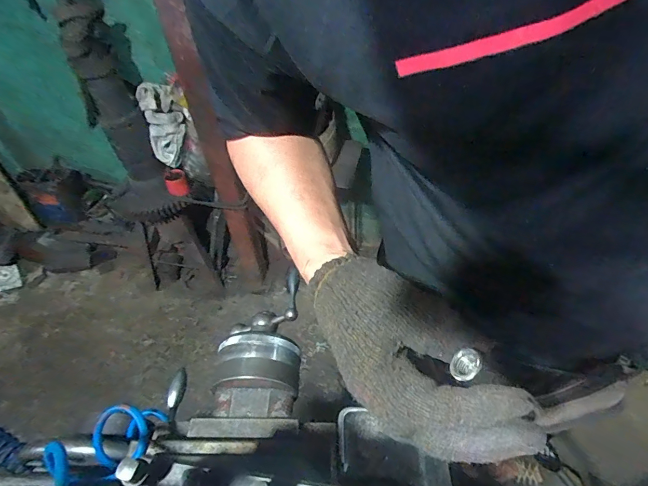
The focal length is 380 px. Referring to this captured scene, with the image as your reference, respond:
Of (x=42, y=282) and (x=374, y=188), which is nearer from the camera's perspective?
(x=374, y=188)

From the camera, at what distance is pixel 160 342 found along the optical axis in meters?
1.482

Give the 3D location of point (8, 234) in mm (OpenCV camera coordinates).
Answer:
(-1724, -44, 2083)

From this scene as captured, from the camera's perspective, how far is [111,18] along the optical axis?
3.763 feet

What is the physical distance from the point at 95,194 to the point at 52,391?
937 mm

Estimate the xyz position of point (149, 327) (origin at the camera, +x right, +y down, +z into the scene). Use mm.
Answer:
(-702, 339, 1532)

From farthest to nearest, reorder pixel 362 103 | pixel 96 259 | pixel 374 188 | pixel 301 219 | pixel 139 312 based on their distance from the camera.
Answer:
pixel 96 259 → pixel 139 312 → pixel 374 188 → pixel 301 219 → pixel 362 103

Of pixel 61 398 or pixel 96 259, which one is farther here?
pixel 96 259

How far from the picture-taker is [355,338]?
0.823 ft

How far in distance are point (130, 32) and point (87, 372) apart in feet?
3.902

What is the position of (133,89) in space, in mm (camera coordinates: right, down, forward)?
(-592, -479, 1185)

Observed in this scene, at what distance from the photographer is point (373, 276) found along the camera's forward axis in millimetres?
271

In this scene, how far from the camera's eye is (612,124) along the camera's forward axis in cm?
20.3

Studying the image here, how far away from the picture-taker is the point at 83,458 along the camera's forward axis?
49.5 cm

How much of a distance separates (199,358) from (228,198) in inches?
25.00

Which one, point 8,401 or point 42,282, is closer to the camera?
point 8,401

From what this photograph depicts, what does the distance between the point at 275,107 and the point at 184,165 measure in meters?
1.003

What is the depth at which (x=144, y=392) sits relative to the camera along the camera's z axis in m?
1.333

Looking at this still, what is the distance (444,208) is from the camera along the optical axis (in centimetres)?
33.9

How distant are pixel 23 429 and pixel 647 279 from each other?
5.573 feet

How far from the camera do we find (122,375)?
4.548 ft

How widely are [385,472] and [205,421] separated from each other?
21.3 centimetres

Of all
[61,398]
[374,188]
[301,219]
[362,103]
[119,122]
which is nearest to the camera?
[362,103]
